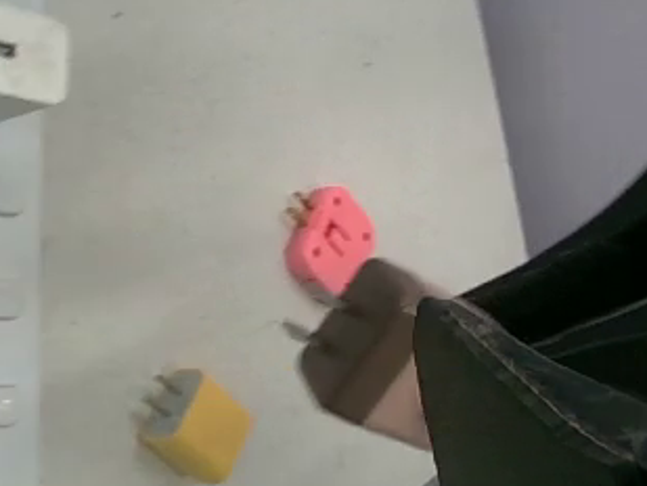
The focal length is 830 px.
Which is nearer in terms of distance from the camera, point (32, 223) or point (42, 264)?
point (32, 223)

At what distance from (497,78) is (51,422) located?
56.1 centimetres

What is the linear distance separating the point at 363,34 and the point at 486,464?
50.9 cm

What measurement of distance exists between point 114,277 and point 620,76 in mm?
510

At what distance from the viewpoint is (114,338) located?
39.4cm

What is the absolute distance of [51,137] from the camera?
0.374 meters

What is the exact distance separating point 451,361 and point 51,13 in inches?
12.51

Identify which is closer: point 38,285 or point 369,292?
point 369,292

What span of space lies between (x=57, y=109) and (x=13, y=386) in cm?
13.5

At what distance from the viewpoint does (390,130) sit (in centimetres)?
60.7

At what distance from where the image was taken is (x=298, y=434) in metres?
0.497

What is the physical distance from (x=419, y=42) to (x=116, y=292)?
35.8 cm

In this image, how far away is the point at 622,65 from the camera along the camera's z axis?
0.726 meters

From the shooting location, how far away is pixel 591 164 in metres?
0.761

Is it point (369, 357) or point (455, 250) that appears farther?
point (455, 250)

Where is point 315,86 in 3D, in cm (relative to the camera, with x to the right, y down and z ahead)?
(-0.6, -10.2, 53.9)

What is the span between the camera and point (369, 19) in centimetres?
59.7

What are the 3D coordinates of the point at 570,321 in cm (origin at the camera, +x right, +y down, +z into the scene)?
(7.6, 2.4, 26.7)

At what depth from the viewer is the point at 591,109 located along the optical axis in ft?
2.457

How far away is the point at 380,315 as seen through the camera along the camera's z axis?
220 millimetres

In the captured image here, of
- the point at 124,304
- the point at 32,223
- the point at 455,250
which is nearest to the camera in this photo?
the point at 32,223

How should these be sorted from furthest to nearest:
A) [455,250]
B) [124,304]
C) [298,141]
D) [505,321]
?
[455,250] > [298,141] > [124,304] > [505,321]

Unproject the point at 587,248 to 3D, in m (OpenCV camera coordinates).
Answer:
(0.079, 0.001, 0.262)
